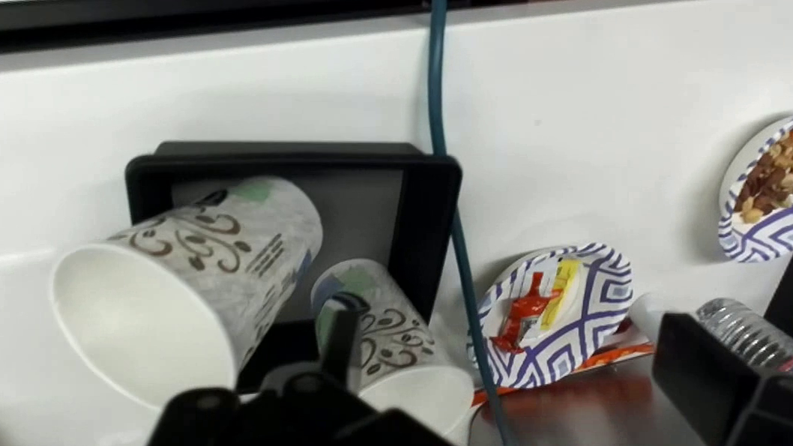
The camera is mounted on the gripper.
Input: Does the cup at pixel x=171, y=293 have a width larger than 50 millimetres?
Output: yes
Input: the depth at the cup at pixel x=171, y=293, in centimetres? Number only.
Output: 21.6
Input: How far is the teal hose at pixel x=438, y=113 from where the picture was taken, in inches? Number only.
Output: 13.0
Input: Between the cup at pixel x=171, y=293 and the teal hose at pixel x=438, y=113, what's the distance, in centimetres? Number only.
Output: 19.1
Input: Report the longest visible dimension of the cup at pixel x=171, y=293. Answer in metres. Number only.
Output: 0.123
